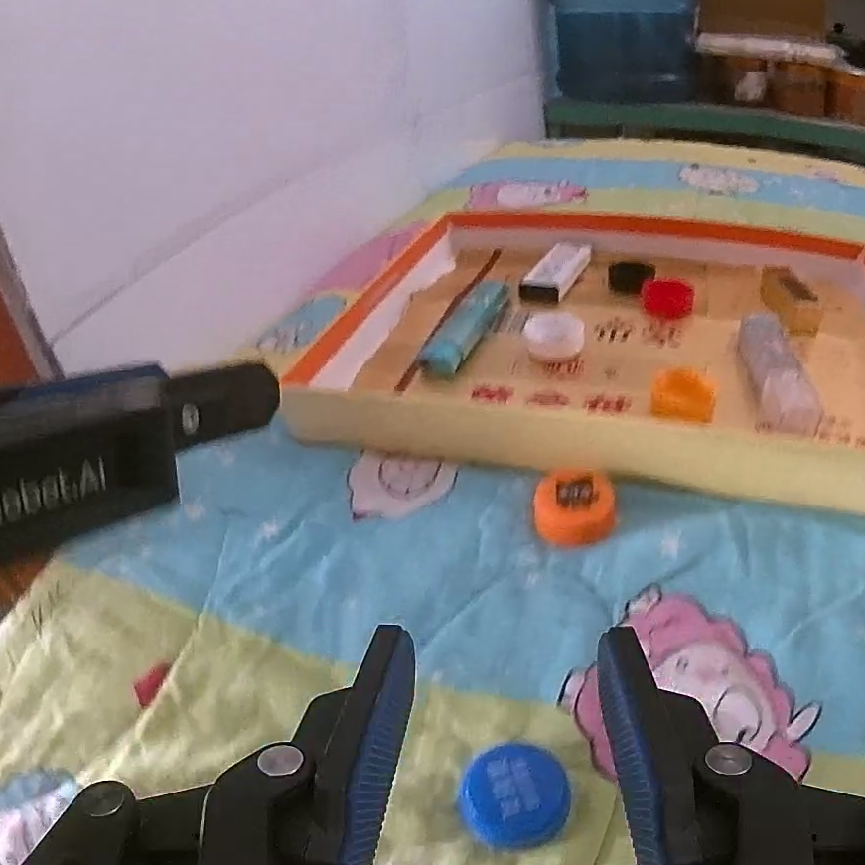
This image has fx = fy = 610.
With +z pointing forward from the camera, does the orange cap at pixel (x=575, y=504) have the greater z coordinate compared with the blue cap at pixel (x=515, y=794)? Yes.
Assuming they are the same real size, which would fill less of this camera's frame, the blue cap at pixel (x=515, y=794) or the orange cap at pixel (x=575, y=504)? The orange cap.
